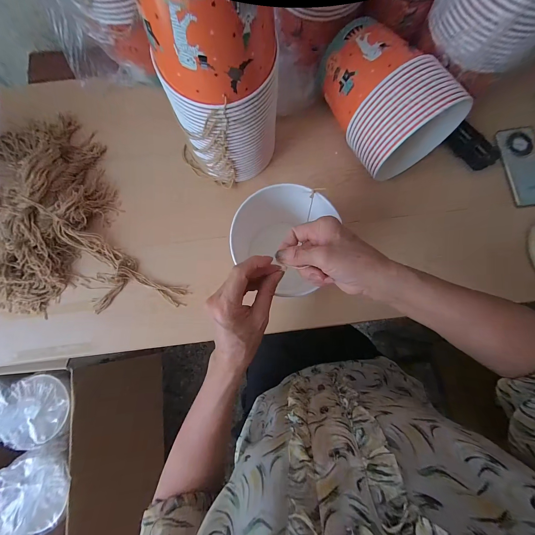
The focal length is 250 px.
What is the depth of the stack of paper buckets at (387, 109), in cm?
43.9
